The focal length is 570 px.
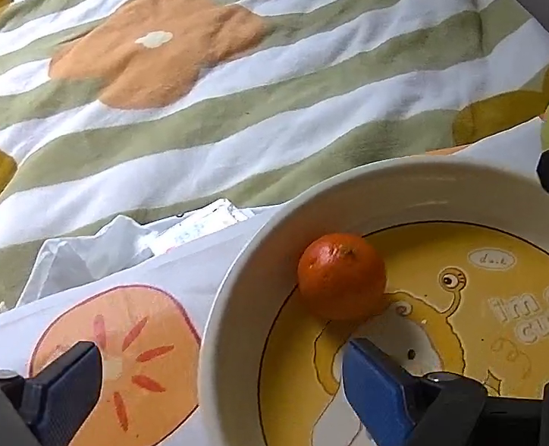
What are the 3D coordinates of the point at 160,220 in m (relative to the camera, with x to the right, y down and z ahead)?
(-0.102, -0.002, 0.498)

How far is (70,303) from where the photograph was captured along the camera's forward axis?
26.7 cm

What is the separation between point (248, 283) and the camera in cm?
22.6

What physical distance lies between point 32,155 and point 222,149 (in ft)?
0.708

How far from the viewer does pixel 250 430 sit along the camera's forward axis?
0.654 feet

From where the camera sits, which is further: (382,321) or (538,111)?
(538,111)

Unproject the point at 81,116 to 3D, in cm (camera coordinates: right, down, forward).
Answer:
(-22.5, -12.6, 63.0)

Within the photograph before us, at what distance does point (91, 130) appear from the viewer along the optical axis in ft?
2.002

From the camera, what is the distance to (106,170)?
0.570 metres

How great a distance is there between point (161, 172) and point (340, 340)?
37.7 centimetres

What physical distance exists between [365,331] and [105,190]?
0.387m

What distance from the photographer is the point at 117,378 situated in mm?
234

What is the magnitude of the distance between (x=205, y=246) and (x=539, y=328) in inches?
6.47

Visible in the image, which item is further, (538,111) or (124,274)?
(538,111)

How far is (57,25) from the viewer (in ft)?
2.561

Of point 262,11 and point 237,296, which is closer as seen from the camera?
point 237,296

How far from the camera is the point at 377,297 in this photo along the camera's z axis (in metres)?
0.231
